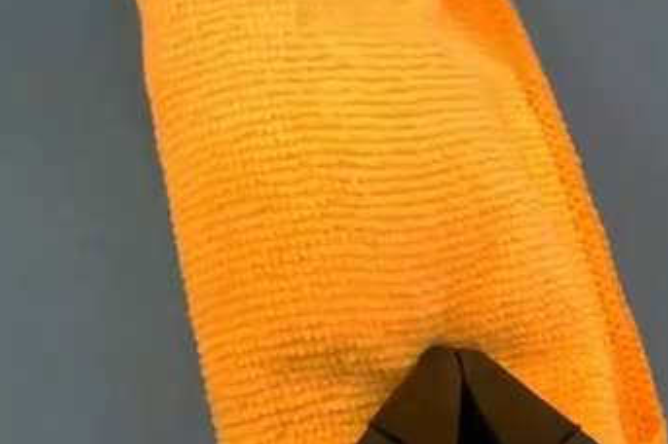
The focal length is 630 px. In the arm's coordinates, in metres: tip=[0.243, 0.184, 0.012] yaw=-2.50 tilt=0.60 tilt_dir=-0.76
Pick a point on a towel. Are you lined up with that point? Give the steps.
Towel: at (388, 228)
Spot straight below the gripper: (450, 381)
Gap right in the image ≈ -0.009 m
Gap up in the image ≈ 0.022 m
Image right, in the arm's axes = (cos(yaw), sin(yaw)) = (cos(-2.50), sin(-2.50)) = (-0.801, -0.598)
Image up, in the arm's axes = (-sin(yaw), cos(yaw)) = (0.598, -0.801)
Move = gap right · image right + gap up · image up = -0.009 · (-0.801, -0.598) + 0.022 · (0.598, -0.801) = (0.020, -0.012) m
New position = tip + move = (0.243, 0.184) + (0.020, -0.012) = (0.263, 0.172) m
Length of the move = √(0.020² + (-0.012)²) = 0.023 m
Lined up (within 0.02 m)? 0.023 ≥ 0.02, so no
